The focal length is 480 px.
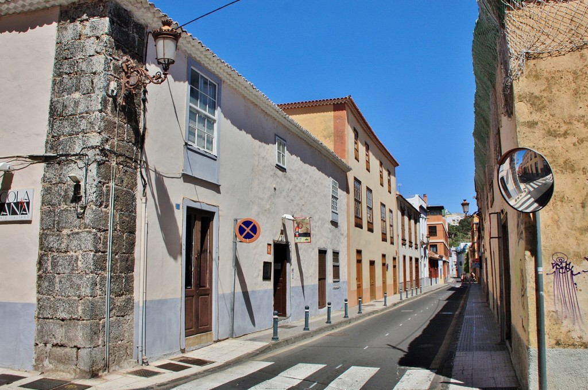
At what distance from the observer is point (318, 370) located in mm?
8281

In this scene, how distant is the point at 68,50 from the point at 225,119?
4186 millimetres

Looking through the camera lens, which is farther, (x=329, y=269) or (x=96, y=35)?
(x=329, y=269)

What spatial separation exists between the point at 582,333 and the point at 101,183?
23.0 feet

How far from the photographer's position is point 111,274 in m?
7.65

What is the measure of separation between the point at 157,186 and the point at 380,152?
23.8 metres

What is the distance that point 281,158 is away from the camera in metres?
15.0

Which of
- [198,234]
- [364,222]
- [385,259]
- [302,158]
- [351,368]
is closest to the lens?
[351,368]

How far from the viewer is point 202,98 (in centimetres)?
1075

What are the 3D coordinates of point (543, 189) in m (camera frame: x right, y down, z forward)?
(2.51, -0.06, 4.82)

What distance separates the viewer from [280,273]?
1498 centimetres

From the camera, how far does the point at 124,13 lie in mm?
8336

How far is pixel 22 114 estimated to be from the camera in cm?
827

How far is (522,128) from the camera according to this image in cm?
604

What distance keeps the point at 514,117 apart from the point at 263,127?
8.57m

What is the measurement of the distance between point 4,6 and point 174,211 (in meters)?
4.68

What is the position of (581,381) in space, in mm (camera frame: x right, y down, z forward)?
(3310, 2143, 5523)

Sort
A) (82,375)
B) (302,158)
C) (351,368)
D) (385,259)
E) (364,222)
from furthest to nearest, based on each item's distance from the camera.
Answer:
(385,259) → (364,222) → (302,158) → (351,368) → (82,375)

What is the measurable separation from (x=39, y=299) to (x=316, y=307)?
11.0 meters

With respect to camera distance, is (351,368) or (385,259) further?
(385,259)

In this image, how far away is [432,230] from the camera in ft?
225

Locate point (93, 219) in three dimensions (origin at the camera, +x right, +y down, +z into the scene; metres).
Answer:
(-3.15, 0.39, 7.52)

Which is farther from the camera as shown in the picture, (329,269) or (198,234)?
(329,269)
